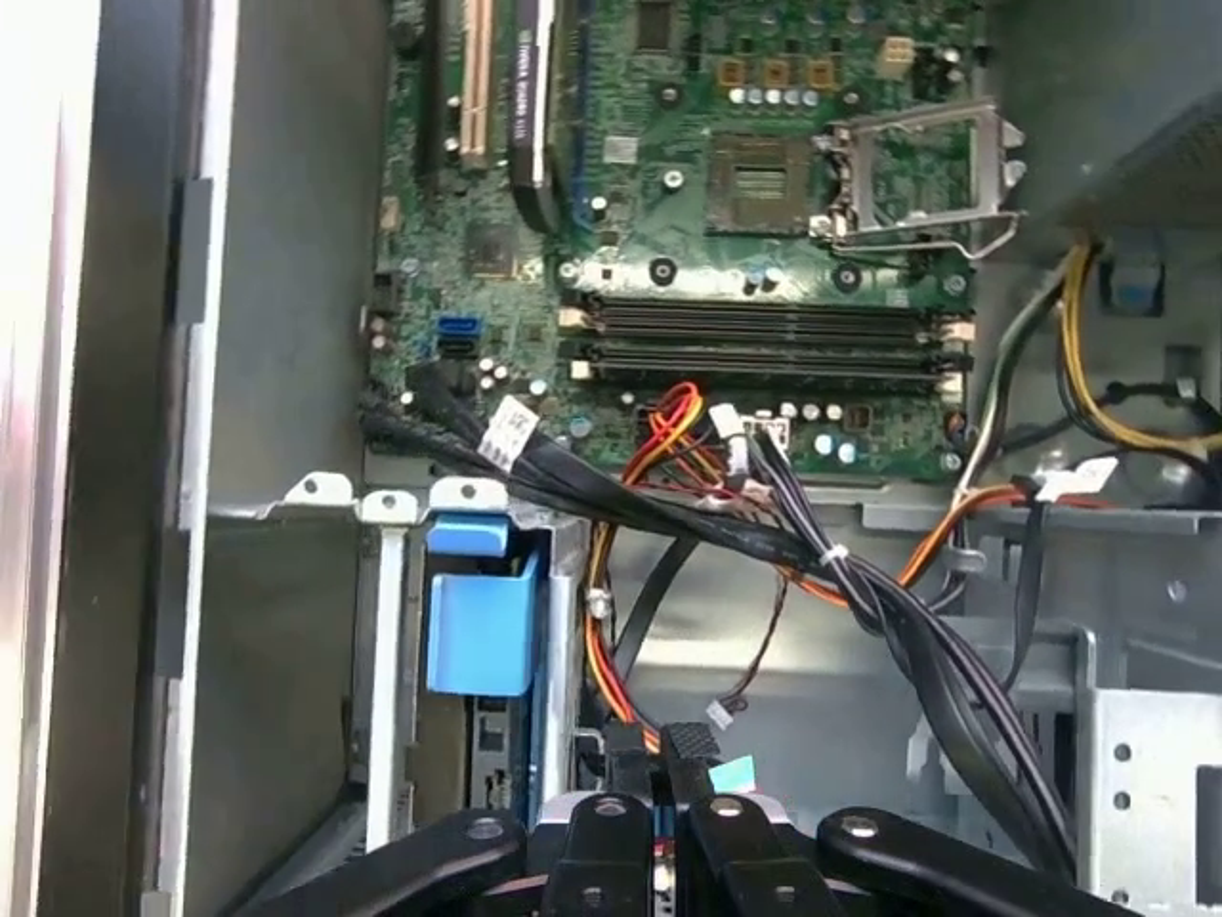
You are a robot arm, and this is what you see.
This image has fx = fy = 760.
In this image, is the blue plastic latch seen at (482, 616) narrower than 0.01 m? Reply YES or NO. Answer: NO.
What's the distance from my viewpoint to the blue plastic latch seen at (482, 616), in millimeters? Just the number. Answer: 168
